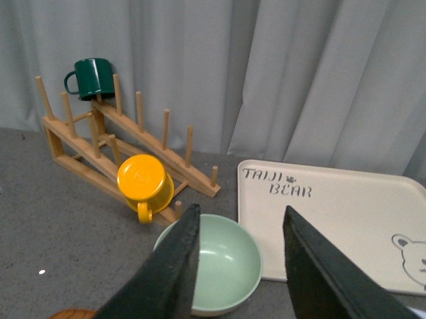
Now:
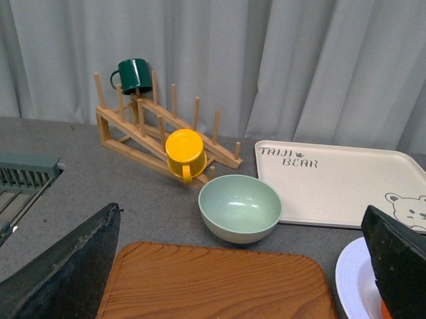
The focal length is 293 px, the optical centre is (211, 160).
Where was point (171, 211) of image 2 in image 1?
[123, 259]
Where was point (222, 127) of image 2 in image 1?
[201, 142]
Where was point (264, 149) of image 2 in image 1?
[249, 170]
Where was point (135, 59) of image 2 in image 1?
[95, 59]
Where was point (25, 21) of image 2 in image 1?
out of view
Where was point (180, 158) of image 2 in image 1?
[135, 193]
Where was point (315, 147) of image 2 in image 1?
[309, 170]
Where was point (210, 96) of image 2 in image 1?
[186, 106]
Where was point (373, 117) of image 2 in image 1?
[380, 136]
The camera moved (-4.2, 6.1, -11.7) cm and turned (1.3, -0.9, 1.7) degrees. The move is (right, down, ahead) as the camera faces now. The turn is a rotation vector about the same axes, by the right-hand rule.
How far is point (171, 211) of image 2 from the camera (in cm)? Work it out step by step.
Same point in image 1: (123, 259)
Lens distortion: small
Without the rotation = (123, 259) rotated by (-1.3, 0.9, -1.7) degrees = (130, 269)
Disparity in y = 269 - 211 = 58 px
Pixels from centre = 269 - 160 = 109 px
Depth = (focal length · move down - pixels from centre · move ahead) / disparity = (293 · 6.1 - 109 · (-11.7)) / 58 = (1787.3 - (-1275.3)) / 58 = 3062.6 / 58 = 52.8 cm
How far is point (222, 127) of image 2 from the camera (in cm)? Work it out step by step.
Same point in image 1: (201, 142)
Lens distortion: small
Without the rotation = (201, 142) rotated by (-1.3, 0.9, -1.7) degrees = (205, 149)
Disparity in y = 149 - 127 = 22 px
Pixels from centre = 149 - 160 = -11 px
Depth = (focal length · move down - pixels from centre · move ahead) / disparity = (293 · 6.1 - (-11) · (-11.7)) / 22 = (1787.3 - 128.7) / 22 = 1658.6 / 22 = 75.4 cm
